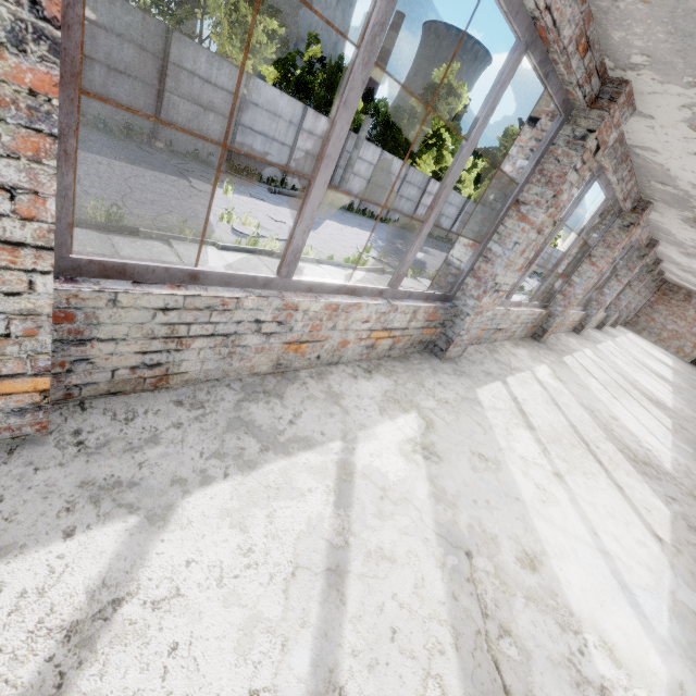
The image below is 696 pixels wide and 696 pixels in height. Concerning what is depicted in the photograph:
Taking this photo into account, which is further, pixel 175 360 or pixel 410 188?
pixel 410 188

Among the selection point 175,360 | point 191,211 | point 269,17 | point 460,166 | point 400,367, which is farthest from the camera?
point 269,17

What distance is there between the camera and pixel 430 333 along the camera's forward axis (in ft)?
14.0

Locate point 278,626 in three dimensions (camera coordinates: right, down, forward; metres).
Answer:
(-0.29, 1.16, 1.45)

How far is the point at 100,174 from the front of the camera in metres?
8.37

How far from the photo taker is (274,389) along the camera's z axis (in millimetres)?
2668

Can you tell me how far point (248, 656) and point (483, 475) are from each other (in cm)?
217

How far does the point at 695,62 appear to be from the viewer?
8.20 feet

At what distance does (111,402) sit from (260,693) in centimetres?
157

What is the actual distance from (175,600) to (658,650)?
2.87m

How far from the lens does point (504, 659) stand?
1724 mm

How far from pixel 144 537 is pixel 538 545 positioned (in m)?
2.52

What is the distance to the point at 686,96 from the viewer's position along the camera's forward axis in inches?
115

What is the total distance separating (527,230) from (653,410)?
603cm

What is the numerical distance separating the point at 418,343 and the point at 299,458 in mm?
2442

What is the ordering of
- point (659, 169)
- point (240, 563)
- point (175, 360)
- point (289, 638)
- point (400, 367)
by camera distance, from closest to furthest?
point (289, 638) < point (240, 563) < point (175, 360) < point (400, 367) < point (659, 169)

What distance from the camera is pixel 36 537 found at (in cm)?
135

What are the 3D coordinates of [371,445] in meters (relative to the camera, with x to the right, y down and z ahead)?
(0.18, 0.73, 2.61)

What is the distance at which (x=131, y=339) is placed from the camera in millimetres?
1867

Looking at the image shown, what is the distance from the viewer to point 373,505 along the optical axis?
216cm

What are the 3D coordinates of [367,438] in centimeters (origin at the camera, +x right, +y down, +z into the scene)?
(15, 69, 265)

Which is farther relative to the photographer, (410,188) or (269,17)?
(410,188)

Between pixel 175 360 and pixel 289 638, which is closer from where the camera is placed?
pixel 289 638
